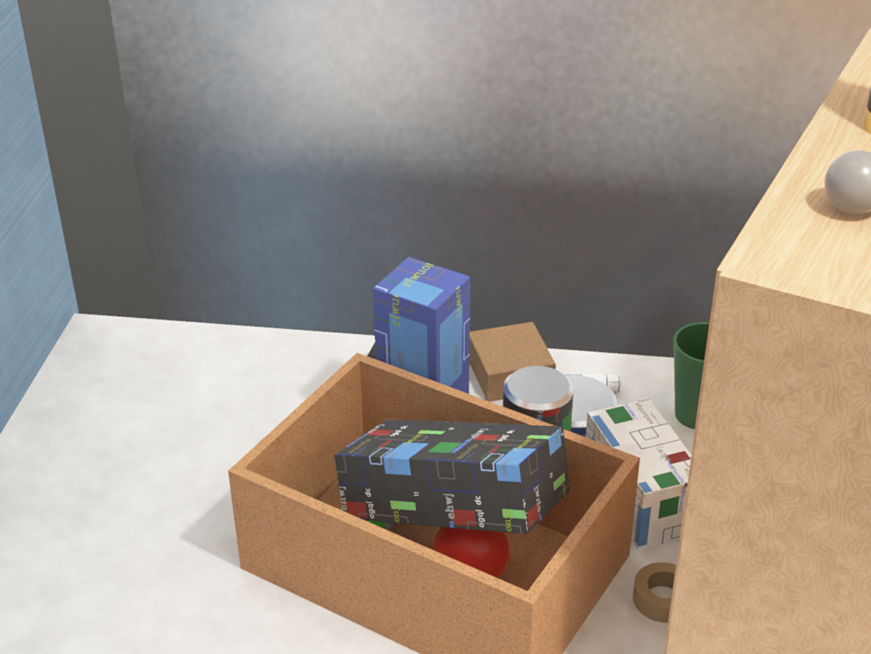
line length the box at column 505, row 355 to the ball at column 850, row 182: 2.0 ft
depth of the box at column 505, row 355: 4.7 ft
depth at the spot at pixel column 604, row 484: 3.9 ft
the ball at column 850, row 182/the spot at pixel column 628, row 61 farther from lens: the spot at pixel column 628, row 61
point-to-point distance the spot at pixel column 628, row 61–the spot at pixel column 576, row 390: 1.5 ft
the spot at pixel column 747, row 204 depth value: 5.6 ft
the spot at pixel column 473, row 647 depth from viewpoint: 3.6 ft
